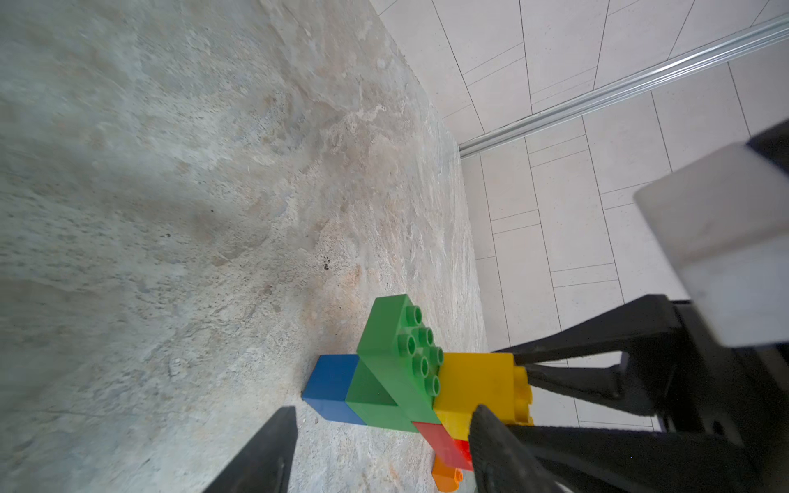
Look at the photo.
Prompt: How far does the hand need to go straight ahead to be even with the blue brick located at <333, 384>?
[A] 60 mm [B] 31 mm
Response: [A]

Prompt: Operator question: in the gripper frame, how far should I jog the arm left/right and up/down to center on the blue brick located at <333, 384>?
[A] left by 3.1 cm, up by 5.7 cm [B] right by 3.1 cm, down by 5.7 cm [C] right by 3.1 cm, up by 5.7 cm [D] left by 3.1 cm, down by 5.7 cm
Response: [D]

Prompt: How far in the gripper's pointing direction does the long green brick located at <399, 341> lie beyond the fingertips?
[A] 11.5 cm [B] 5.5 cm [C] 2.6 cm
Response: [C]

